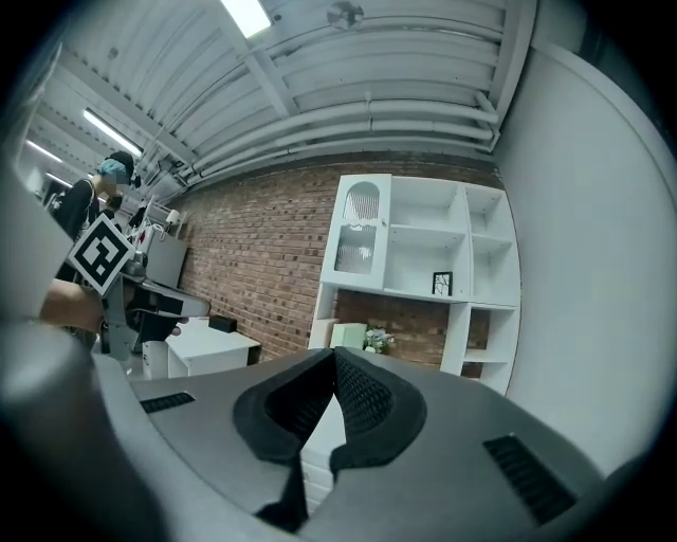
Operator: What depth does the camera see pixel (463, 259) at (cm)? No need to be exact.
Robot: around 66 cm
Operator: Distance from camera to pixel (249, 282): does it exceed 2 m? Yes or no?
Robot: no
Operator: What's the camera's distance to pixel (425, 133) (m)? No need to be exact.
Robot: around 0.98 m
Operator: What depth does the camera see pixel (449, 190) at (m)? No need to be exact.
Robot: around 0.76 m
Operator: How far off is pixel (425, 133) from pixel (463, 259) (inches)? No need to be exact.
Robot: around 44 in
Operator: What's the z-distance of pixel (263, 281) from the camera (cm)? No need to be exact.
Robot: around 124 cm
